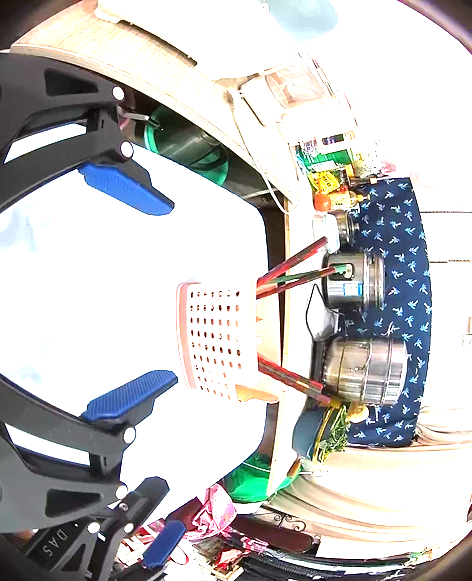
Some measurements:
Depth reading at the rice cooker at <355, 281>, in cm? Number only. 77.1
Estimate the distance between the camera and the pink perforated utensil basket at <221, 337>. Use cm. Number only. 29.7
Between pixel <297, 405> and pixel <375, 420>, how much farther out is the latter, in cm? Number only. 12.3
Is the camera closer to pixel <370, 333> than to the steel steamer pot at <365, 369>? No
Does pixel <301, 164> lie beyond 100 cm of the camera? No
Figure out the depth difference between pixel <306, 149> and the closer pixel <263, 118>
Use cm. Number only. 22.9
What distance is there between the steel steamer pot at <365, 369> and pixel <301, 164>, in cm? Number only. 77.4
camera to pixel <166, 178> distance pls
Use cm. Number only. 32.6
